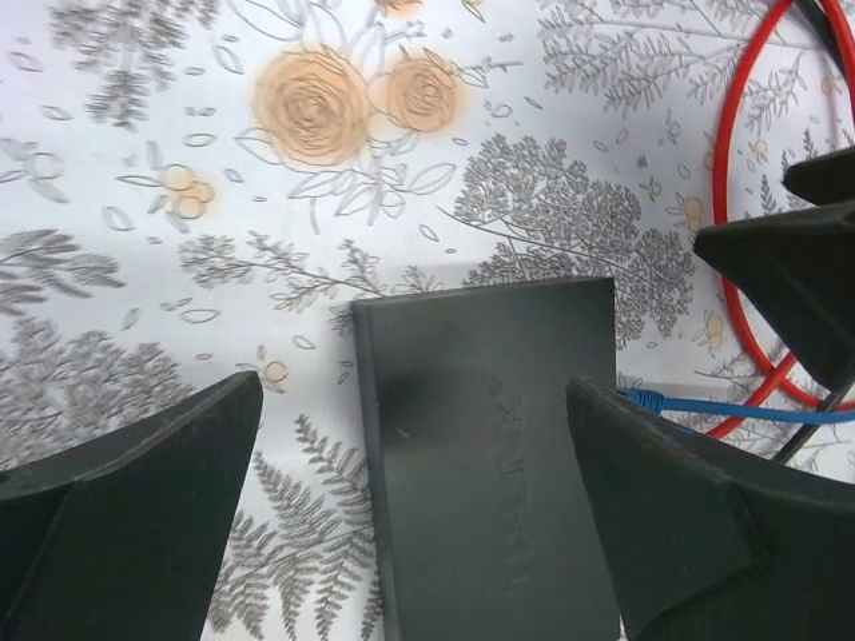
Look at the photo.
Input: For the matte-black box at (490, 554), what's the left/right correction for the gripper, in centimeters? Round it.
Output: right: 3 cm
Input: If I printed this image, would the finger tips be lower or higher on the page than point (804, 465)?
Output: higher
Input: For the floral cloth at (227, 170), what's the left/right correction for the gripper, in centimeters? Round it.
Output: left: 6 cm
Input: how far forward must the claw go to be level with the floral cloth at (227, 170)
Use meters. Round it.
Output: 0.07 m
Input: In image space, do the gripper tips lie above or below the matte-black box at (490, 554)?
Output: above
